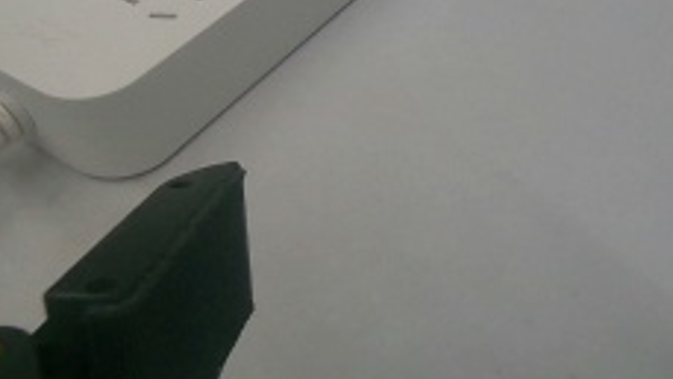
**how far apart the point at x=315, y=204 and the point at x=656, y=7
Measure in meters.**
About 0.157 m

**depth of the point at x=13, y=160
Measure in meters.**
About 0.194 m

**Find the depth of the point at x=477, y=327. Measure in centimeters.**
About 15.4 cm

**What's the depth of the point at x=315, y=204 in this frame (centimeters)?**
About 17.9 cm

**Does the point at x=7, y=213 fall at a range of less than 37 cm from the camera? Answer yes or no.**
Yes

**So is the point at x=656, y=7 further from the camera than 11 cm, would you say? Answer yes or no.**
Yes

